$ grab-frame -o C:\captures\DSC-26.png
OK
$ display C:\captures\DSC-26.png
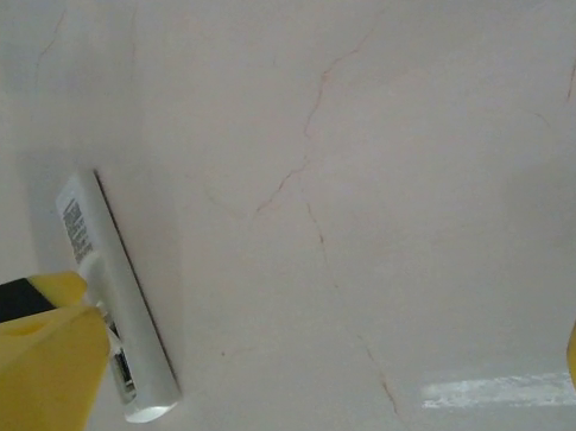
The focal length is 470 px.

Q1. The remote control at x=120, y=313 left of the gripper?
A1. Yes.

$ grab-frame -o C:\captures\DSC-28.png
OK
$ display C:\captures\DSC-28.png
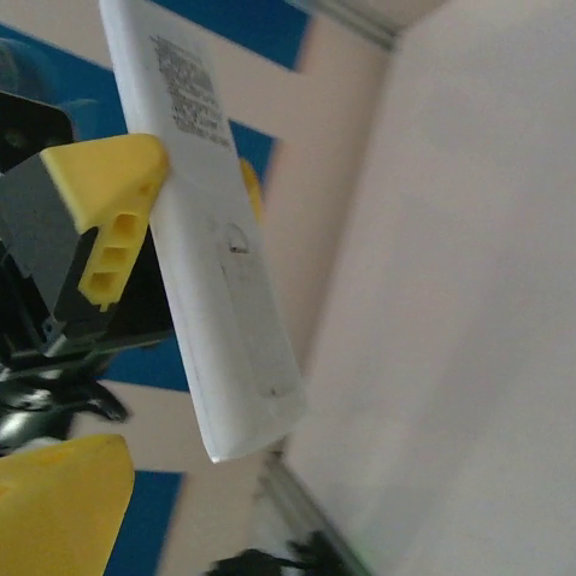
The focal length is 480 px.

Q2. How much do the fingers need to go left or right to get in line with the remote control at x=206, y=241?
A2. It's 5.6 cm to the left.

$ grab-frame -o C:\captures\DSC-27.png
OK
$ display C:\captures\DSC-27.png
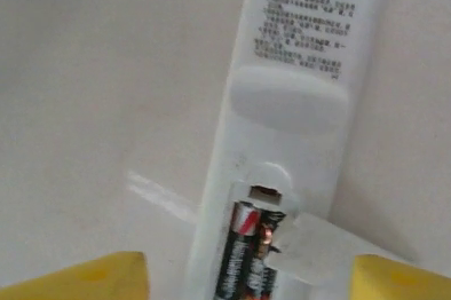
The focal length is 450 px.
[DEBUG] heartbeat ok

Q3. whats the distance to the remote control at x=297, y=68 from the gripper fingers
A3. 8.2 cm, roughly.

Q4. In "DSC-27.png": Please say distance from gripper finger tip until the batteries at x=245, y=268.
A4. About 7.8 cm straight-line.

